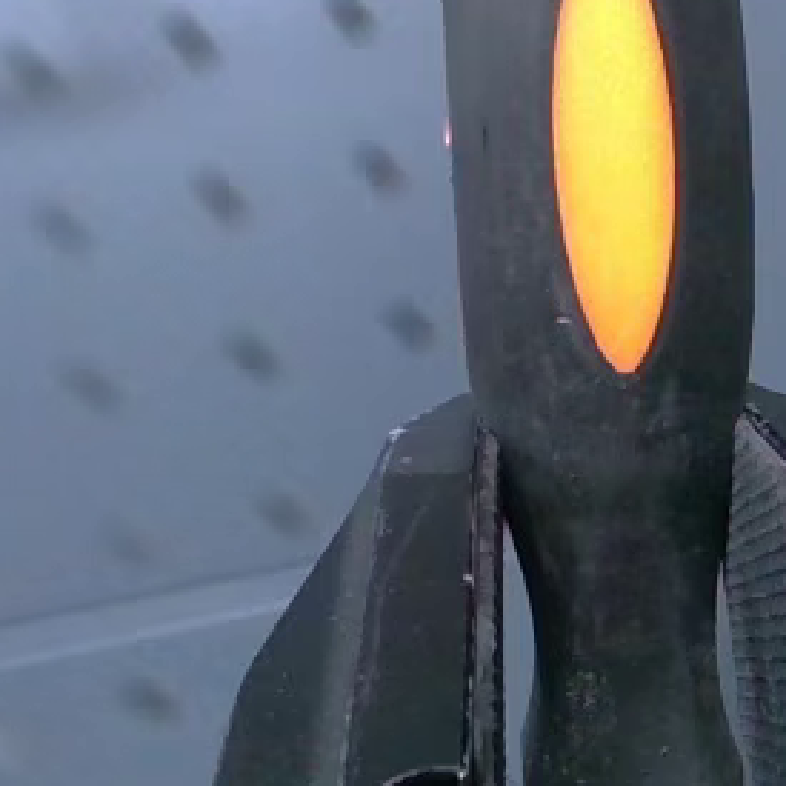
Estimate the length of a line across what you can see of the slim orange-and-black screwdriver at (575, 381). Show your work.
Physical size ≈ 2.2 cm
Edge pixels: (474, 388), (748, 371)
Size in the image = √((748 - 474)² + (388 - 371)²) = 275 px
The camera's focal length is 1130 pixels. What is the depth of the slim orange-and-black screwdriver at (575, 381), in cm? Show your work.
Distance from the camera = focal length · physical size / size in the image = 1130 · 2.2 / 275 = 9.0 cm
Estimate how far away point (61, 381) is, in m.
0.192
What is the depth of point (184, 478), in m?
0.193
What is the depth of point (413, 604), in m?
0.070
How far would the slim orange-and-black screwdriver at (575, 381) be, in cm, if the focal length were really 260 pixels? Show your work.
Distance from the camera = focal length · physical size / size in the image = 260 · 2.2 / 275 = 2.1 cm
